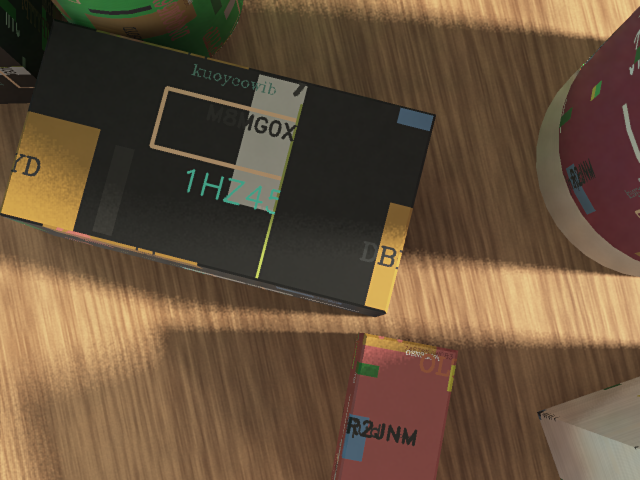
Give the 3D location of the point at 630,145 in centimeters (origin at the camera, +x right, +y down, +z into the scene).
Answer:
(8.3, -2.5, 29.8)

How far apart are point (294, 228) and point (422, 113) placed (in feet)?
0.174

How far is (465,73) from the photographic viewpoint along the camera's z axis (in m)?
0.419

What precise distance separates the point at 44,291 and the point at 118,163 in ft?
0.301

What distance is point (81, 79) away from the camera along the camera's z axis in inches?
13.53

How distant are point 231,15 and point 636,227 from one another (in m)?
0.162

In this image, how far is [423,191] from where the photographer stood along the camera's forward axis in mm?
415

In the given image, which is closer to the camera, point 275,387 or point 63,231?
point 63,231

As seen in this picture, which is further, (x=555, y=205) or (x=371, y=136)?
(x=555, y=205)

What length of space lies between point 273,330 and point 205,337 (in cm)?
2.5

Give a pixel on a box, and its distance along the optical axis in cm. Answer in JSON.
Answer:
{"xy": [218, 168], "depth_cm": 34.1}

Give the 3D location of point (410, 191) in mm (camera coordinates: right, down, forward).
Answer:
(28, -15, 341)

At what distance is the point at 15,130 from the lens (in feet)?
1.369

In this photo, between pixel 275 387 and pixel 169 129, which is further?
pixel 275 387

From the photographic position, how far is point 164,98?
0.343 metres

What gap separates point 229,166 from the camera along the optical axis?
341 mm

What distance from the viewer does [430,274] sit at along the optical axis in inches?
16.24

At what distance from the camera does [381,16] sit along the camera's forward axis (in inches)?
16.57
